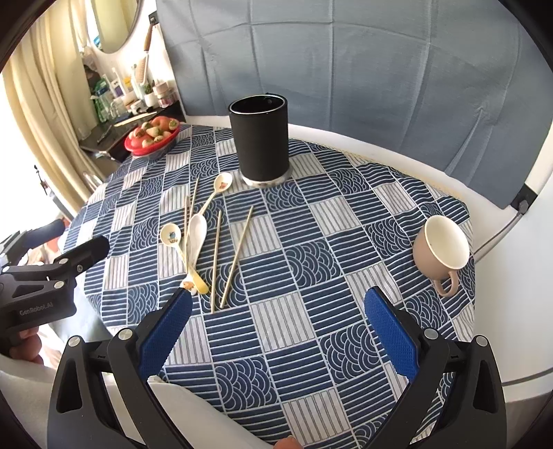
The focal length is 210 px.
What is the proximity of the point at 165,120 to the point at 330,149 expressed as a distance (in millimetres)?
479

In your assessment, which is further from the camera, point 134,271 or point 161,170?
point 161,170

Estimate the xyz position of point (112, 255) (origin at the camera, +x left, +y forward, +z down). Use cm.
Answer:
(34.3, 35.0, 5.6)

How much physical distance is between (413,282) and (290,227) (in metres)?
0.23

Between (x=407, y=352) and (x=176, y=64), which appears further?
(x=176, y=64)

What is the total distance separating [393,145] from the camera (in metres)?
0.46

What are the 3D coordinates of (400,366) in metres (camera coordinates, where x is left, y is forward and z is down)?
(-0.051, 0.063, 0.056)

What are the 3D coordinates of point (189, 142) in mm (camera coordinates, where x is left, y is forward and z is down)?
(257, 565, -261)

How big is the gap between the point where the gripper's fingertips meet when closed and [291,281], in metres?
0.19

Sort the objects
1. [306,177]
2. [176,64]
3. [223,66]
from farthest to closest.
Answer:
[176,64]
[223,66]
[306,177]

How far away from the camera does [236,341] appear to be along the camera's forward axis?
263 millimetres

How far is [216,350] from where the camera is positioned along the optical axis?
25.5cm

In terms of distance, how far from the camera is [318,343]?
0.26m

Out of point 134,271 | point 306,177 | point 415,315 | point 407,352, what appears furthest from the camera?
point 306,177

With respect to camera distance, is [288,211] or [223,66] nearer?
[288,211]

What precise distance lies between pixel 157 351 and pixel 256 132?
13.34 inches

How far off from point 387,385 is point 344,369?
0.243 feet

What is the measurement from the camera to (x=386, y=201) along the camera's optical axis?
384 mm

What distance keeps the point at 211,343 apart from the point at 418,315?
0.31 metres

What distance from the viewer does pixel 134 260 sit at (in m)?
0.35

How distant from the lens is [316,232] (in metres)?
0.36

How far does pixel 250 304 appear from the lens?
294mm

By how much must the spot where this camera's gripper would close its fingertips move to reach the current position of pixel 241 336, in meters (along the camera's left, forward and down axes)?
(0.049, 0.138, 0.112)

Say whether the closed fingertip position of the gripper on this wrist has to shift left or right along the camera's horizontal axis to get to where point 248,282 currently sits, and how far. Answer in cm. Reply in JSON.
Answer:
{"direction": "left", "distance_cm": 4.2}

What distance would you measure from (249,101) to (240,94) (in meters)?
0.25

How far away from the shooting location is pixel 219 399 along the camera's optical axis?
0.699 ft

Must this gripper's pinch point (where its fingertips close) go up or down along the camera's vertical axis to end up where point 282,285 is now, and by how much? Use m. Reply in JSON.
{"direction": "down", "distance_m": 0.046}
